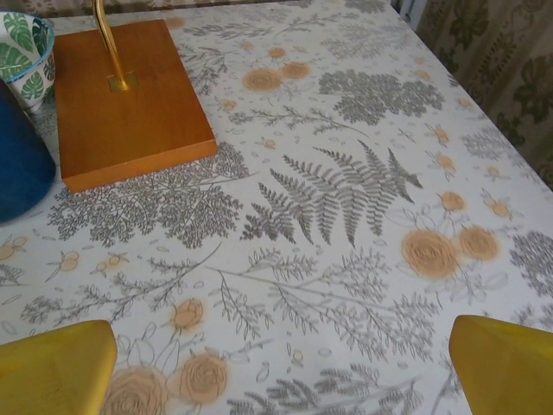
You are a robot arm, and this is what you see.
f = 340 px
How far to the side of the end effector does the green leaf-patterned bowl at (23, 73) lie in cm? Left: 19.8 cm.
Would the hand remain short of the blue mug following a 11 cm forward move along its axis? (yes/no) Yes.
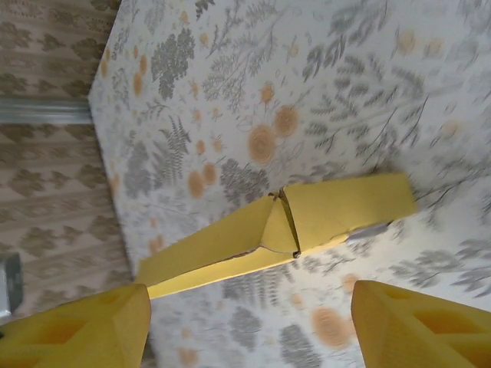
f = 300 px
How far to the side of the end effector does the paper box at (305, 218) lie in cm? Right: 2.6 cm.
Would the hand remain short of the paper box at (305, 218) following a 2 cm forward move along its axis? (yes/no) Yes.
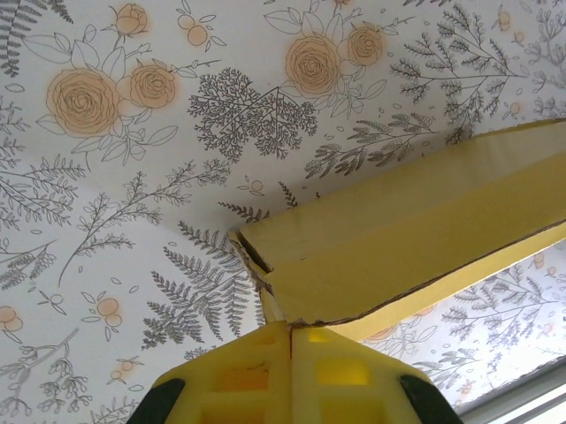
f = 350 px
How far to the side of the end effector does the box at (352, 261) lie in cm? Right: 1.8 cm.
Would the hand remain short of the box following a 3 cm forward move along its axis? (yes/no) No.
